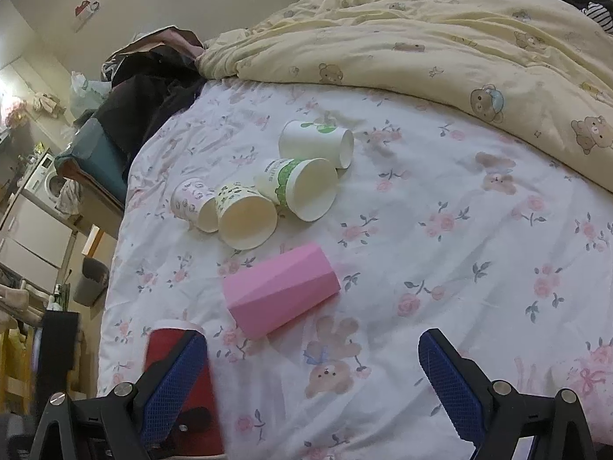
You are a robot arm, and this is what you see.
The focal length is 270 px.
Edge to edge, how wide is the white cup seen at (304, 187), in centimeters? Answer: 5.9
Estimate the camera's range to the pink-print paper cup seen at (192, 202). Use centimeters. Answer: 32.9
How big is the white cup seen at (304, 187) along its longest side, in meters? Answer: 0.087
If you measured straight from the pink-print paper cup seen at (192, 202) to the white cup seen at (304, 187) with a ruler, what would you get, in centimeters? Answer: 15.8
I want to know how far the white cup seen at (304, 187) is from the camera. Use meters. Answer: 0.283
